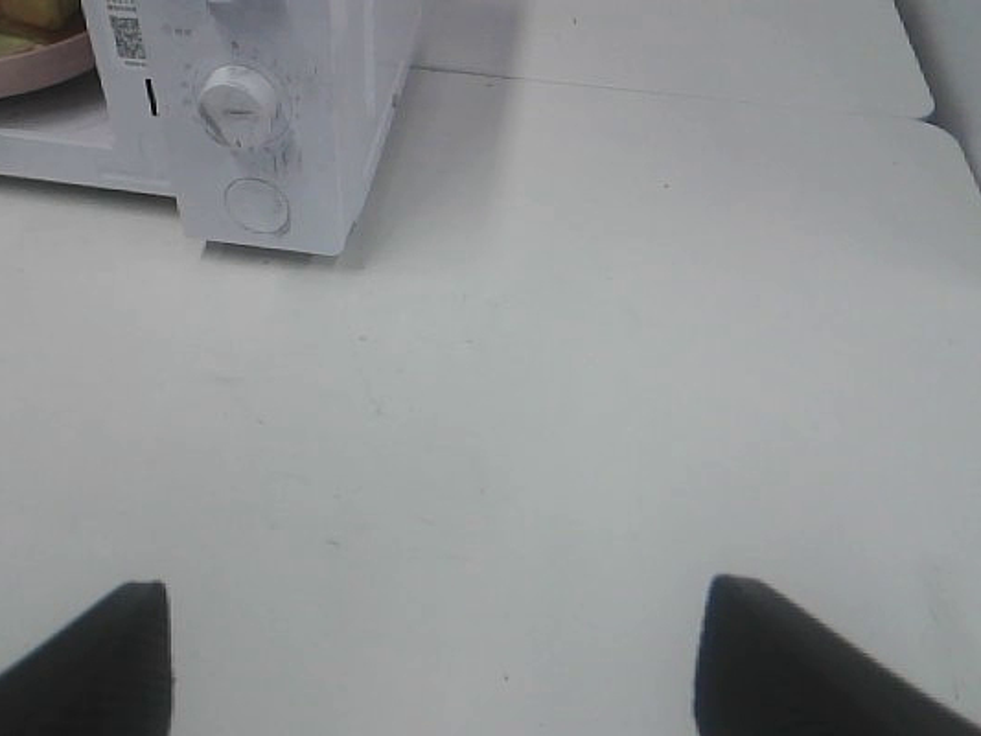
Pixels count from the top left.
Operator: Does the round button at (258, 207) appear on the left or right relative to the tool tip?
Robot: left
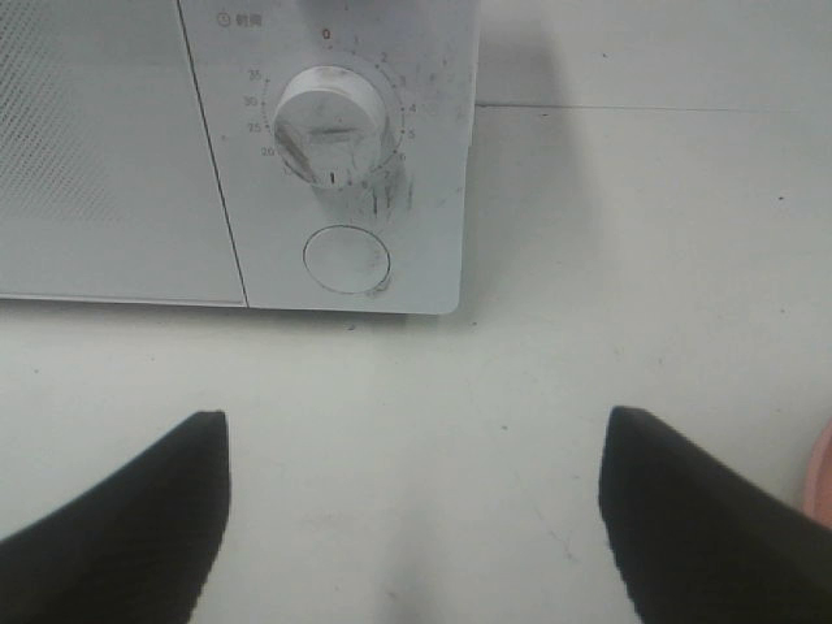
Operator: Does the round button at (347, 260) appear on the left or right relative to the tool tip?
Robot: left
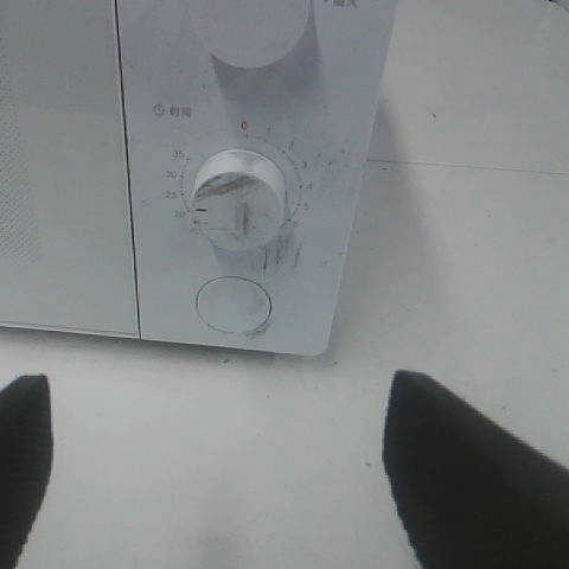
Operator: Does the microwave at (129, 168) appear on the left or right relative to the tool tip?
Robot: left
